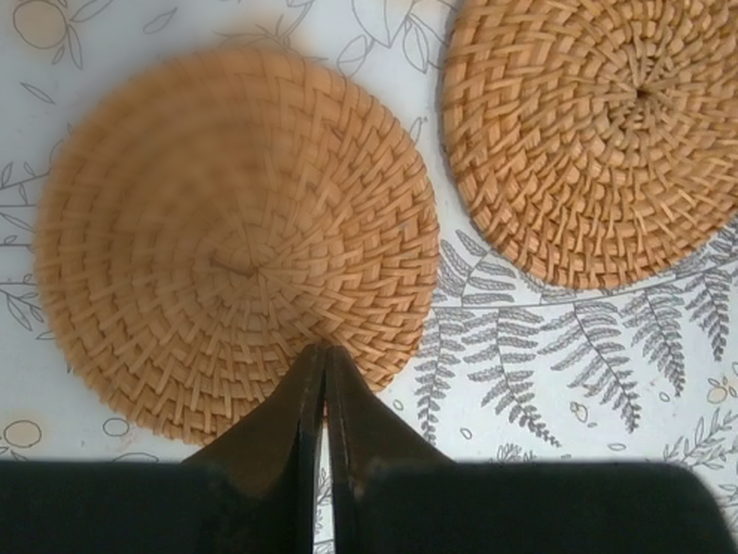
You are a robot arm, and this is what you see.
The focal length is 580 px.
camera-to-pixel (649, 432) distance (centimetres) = 20
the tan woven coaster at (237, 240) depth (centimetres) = 13
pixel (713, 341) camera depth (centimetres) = 20
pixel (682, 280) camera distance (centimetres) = 18
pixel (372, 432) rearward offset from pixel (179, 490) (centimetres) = 6
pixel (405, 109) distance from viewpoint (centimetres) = 14
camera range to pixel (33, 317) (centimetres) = 13
